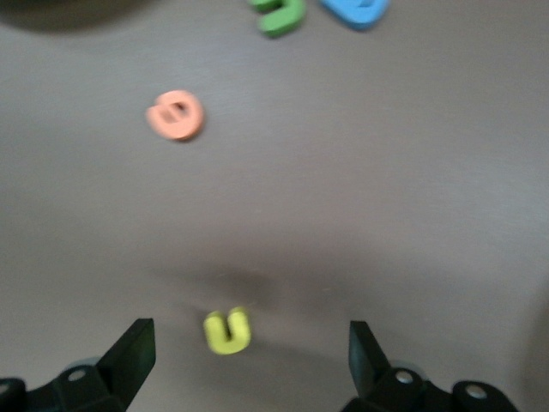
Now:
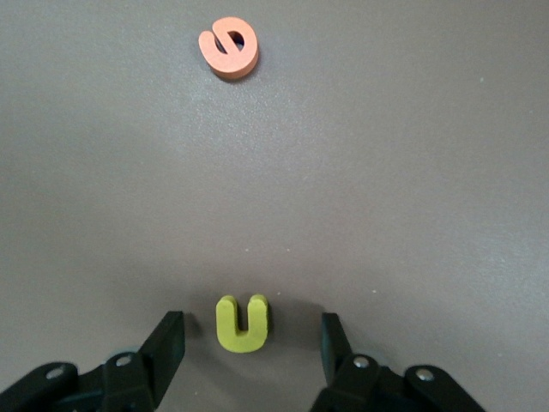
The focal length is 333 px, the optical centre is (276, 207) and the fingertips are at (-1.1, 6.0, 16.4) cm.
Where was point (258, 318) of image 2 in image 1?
[239, 326]
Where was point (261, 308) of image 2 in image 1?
[241, 318]
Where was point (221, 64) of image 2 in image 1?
[169, 133]
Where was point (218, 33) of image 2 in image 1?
[163, 107]
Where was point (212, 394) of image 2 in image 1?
[214, 387]
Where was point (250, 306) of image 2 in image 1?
[233, 318]
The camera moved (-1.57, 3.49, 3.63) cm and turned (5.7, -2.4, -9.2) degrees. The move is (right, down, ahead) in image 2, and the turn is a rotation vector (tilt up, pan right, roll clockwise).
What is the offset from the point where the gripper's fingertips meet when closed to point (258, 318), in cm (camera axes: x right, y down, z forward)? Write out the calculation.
Match in image 1: (239, 326)
Lens distortion: small
With the camera's turn undone = (239, 326) rotated by (-5.7, 2.4, 9.2) degrees = (230, 357)
Parallax in y = 357 - 318 = 39 px
Pixels from centre = 357 - 207 = 150 px
Depth = (focal length · move down - pixels from centre · move ahead) / parallax = (333 · 3.49 - 150 · 3.63) / 39 = (1162.17 - 544.5) / 39 = 617.67 / 39 = 15.8 cm
Right of the camera = (x - centre x) · depth / focal length = (258 - 276) · 15.8 / 333 = -0.9 cm
Down from the camera = (y - centre y) · depth / focal length = (318 - 207) · 15.8 / 333 = 5.3 cm
From the fingertips = (right, down, depth) - fingertips = (-0.9, 5.3, 15.8) - (-1.1, 6.0, 16.4) = (0.2, -0.7, -0.6) cm
Is that point where the fingertips would close? yes
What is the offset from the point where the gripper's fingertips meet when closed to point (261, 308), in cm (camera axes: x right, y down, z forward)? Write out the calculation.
Match in image 1: (241, 318)
Lens distortion: small
With the camera's turn undone = (241, 318) rotated by (-5.7, 2.4, 9.2) degrees = (233, 349)
Parallax in y = 349 - 308 = 41 px
Pixels from centre = 349 - 207 = 142 px
Depth = (focal length · move down - pixels from centre · move ahead) / parallax = (333 · 3.49 - 142 · 3.63) / 41 = (1162.17 - 515.46) / 41 = 646.71 / 41 = 15.8 cm
Right of the camera = (x - centre x) · depth / focal length = (261 - 276) · 15.8 / 333 = -0.7 cm
Down from the camera = (y - centre y) · depth / focal length = (308 - 207) · 15.8 / 333 = 4.8 cm
From the fingertips = (right, down, depth) - fingertips = (-0.7, 4.8, 15.8) - (-1.1, 6.0, 16.4) = (0.4, -1.2, -0.6) cm
Is that point where the fingertips would close? maybe
